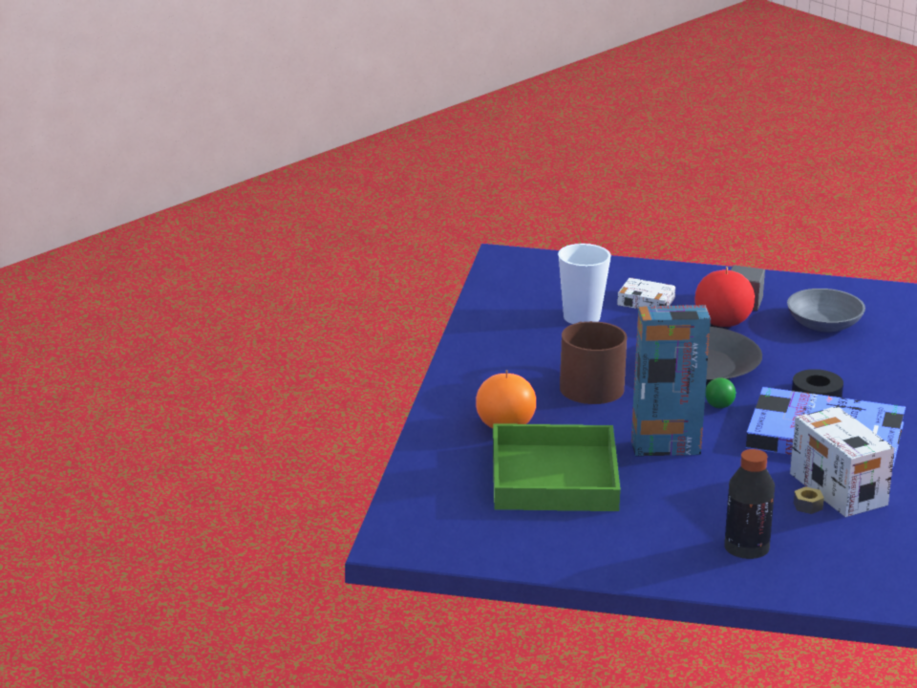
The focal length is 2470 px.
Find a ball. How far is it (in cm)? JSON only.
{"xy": [720, 393], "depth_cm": 319.2}
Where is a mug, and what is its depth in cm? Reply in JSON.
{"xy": [592, 362], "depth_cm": 319.4}
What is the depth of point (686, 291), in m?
3.53
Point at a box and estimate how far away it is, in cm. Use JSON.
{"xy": [842, 461], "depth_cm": 295.7}
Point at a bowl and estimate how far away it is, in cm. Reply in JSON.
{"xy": [825, 309], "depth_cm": 346.9}
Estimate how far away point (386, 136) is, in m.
6.15
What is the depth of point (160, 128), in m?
5.63
